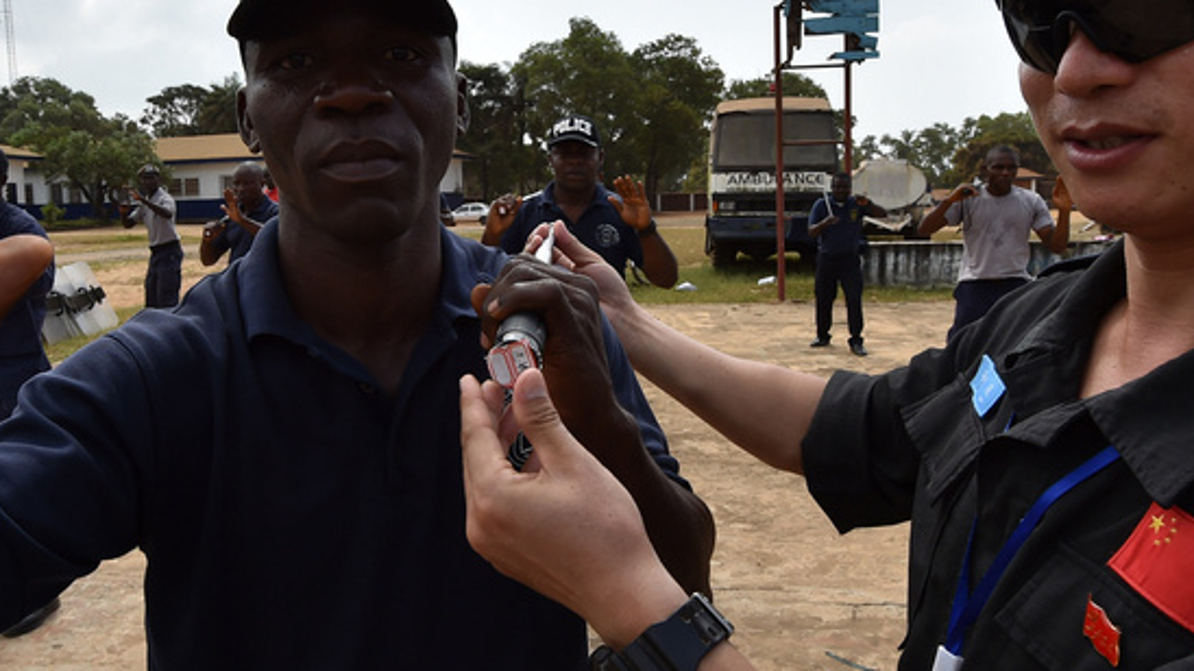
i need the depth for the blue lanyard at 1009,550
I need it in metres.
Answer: about 0.452 metres
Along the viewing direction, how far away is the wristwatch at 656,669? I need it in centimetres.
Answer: about 40.0 centimetres
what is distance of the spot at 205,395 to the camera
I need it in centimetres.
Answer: about 52.6 centimetres
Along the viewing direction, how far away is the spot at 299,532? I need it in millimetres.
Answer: about 517 millimetres
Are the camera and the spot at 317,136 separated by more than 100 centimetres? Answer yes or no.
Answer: no
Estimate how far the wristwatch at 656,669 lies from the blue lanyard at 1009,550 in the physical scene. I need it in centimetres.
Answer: about 15.1 centimetres
